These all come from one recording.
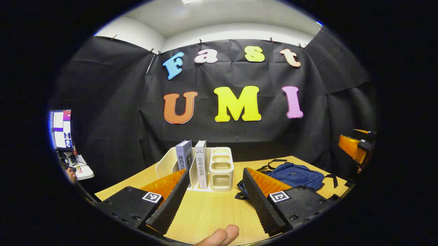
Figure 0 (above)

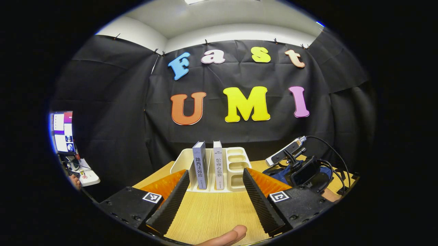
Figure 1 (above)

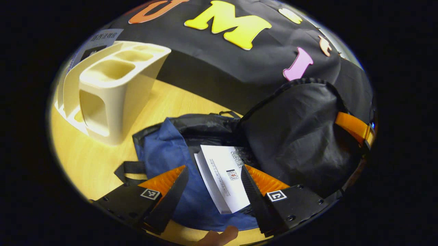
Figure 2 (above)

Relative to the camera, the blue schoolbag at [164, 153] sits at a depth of 0.170m.
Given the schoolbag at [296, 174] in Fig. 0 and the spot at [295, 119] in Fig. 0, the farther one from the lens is the spot at [295, 119] in Fig. 0.
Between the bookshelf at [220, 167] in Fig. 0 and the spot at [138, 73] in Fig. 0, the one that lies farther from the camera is the spot at [138, 73] in Fig. 0.
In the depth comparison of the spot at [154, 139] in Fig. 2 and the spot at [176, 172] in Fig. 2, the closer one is the spot at [176, 172] in Fig. 2.
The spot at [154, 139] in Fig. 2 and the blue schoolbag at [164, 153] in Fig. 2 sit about 0.035m from each other.
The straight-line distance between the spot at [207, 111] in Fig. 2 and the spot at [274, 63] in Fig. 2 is 0.430m.
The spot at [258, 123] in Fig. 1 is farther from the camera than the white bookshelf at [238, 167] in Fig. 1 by 0.317m.
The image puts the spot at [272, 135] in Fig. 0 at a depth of 0.719m.
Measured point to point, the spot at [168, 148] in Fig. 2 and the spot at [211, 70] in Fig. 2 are 0.401m apart.
